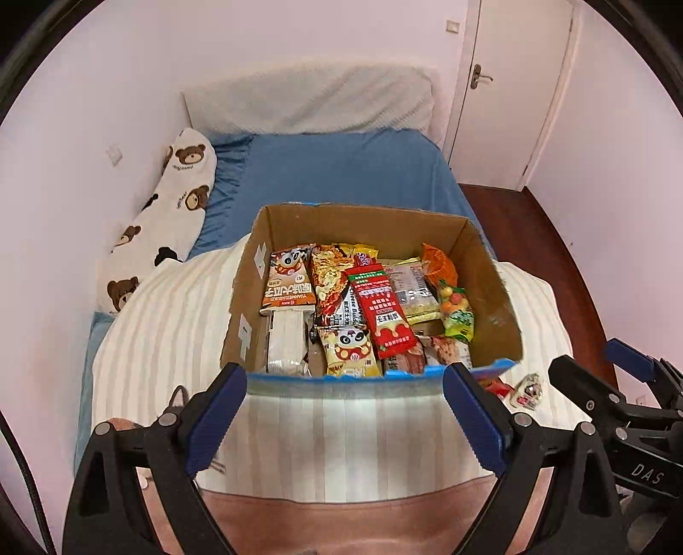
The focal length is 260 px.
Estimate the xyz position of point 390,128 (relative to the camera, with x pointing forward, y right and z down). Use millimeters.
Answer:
(1405, 304, -1033)

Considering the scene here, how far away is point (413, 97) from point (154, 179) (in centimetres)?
156.5

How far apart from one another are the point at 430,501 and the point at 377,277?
0.354m

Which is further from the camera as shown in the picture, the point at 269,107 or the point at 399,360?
the point at 269,107

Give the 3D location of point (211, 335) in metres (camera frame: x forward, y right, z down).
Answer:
(0.377, -0.206, 0.068)

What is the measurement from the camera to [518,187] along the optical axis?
1.909 meters

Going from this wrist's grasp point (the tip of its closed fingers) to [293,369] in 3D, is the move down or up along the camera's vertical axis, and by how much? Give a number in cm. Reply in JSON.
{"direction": "down", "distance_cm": 6.3}

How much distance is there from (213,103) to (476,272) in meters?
1.748

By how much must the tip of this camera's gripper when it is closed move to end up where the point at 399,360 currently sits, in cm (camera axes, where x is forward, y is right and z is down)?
(20.7, 7.7, 5.6)

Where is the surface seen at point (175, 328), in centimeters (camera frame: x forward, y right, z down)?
(38.8, -28.9, 6.1)

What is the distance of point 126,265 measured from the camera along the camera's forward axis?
30.04 inches

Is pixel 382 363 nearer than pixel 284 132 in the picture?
Yes

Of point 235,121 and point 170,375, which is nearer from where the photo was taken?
point 170,375

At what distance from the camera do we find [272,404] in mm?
327

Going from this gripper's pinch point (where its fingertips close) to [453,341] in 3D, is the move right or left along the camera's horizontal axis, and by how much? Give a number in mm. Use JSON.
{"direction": "right", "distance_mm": 154}

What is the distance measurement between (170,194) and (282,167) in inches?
23.23

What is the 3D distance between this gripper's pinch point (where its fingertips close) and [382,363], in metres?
0.225

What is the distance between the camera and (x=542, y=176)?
1.621m

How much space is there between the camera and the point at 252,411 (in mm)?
321

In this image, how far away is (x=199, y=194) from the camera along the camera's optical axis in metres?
1.076

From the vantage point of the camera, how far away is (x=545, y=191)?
1.648 meters

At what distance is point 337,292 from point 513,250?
169.8cm

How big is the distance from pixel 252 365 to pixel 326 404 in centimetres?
11.4

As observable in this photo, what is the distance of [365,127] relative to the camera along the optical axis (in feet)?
4.603

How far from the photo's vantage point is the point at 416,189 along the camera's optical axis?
42.49 inches
